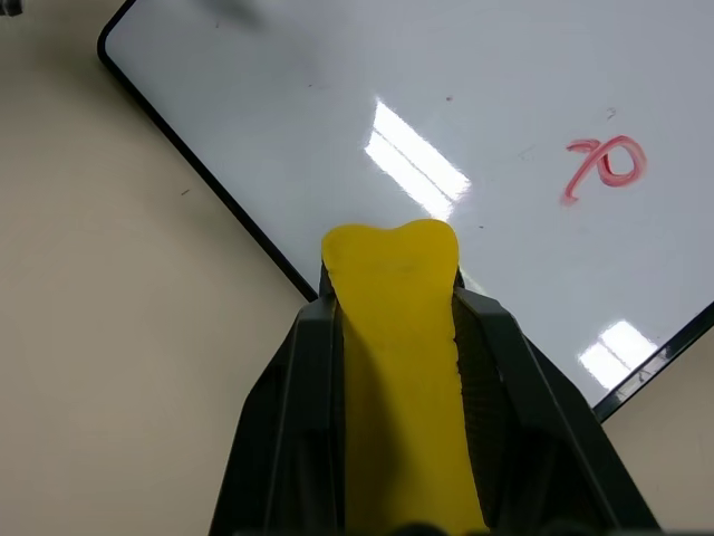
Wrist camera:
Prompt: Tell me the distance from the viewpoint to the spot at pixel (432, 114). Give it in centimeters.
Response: Roughly 15.6 cm

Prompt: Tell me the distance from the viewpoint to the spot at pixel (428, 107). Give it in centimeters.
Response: Roughly 15.6 cm

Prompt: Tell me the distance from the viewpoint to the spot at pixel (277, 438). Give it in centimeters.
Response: Roughly 6.0 cm

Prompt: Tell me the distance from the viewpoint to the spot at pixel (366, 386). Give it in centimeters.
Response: Roughly 8.9 cm

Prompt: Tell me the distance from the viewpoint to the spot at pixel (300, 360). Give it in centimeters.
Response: Roughly 7.0 cm

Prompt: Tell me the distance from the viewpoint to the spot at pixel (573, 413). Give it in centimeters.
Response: Roughly 6.4 cm

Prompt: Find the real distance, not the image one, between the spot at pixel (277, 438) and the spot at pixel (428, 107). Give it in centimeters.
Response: Roughly 13.1 cm

